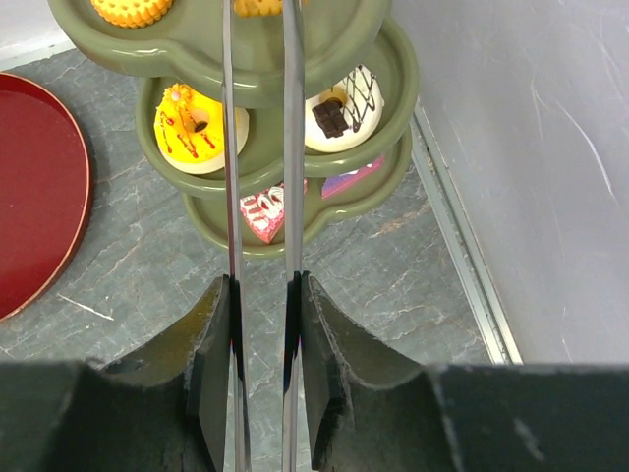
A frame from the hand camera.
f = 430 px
**Question:** Judging from the image, how far is the tiered stand at <183, 54> from pixel <297, 286>? Answer in metres. A rough figure will do. Return JSON.
**Answer:** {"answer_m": 0.13}

**Question:** Tell me whether pixel <270, 27> is closer to the camera than the yellow donut at <193, 122>. Return JSON.
**Answer:** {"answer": true}

**Question:** Say how far pixel <490, 140> is from the yellow donut at <193, 122>. Answer in metres. A rough figure will do. Return JSON.
**Answer:** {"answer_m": 0.26}

**Question:** From where this photo was taken, how far away is pixel <490, 140>? Answer in metres. A rough figure will do. Return JSON.
**Answer:** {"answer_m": 0.40}

